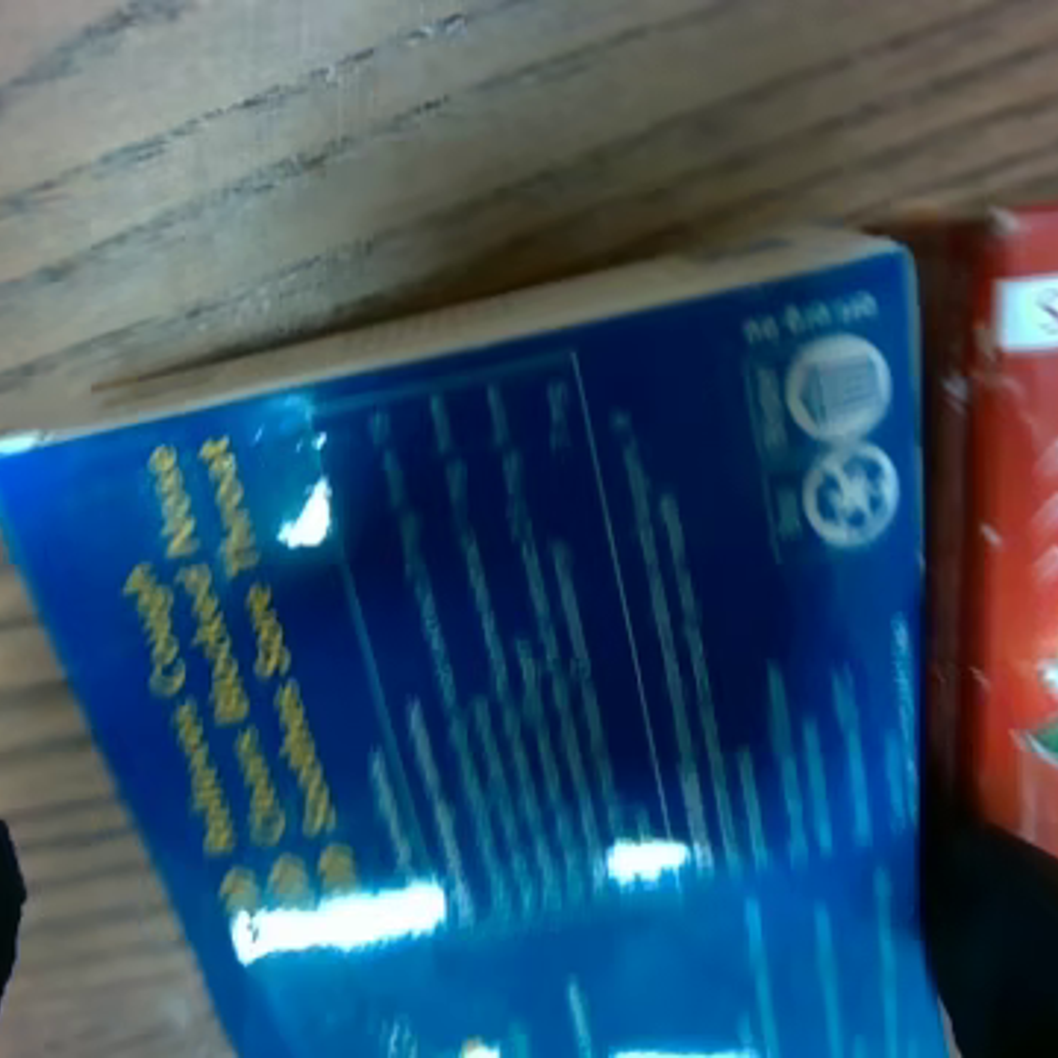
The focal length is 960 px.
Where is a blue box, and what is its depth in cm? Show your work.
Location: (477, 586)
Endpoints: (69, 676), (917, 642)
Size in pixels = √((917 − 69)² + (676 − 642)²) = 849 px
Physical size ≈ 7.4 cm
Depth = focal length × physical size / size in pixels = 960 × 7.4 / 849 = 8.4 cm
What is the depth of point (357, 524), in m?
0.079
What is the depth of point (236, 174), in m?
0.104
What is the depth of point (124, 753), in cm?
8.6
